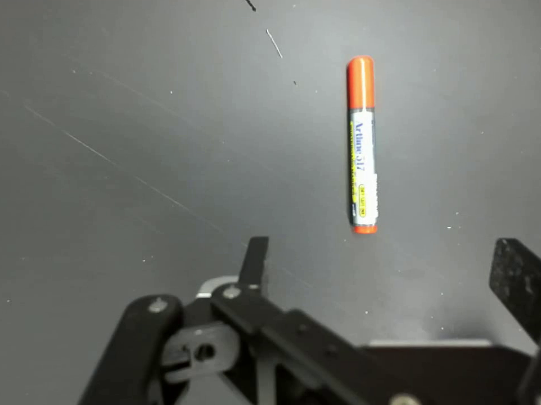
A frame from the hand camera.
- depth at the point at x=320, y=69: 309 mm
- the point at x=195, y=271 ↔ the point at x=320, y=69 distance: 186 mm
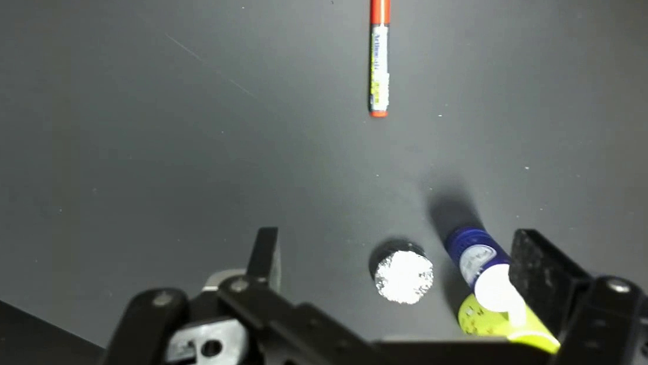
- depth at the point at x=185, y=36: 455 mm
- the point at x=150, y=232 ↔ the point at x=27, y=121 distance: 181 mm
